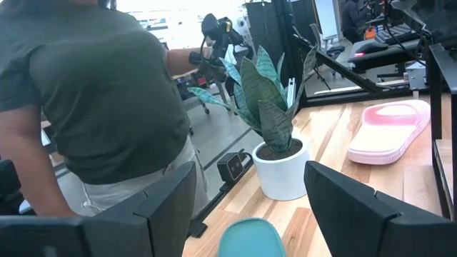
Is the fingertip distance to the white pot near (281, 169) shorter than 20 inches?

yep

